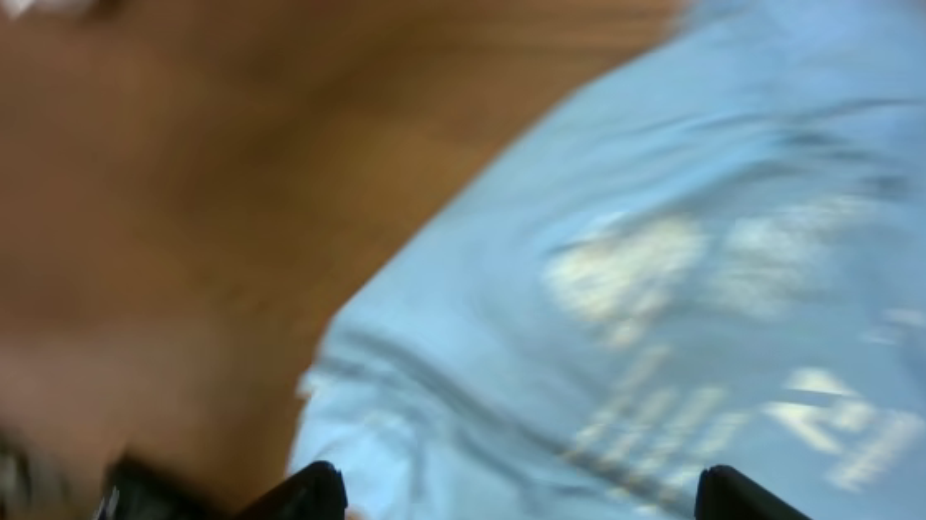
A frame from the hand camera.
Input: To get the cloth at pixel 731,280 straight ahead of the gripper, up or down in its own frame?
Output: Move down.
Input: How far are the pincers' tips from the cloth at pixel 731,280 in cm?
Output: Around 26.1 centimeters, I'd say.
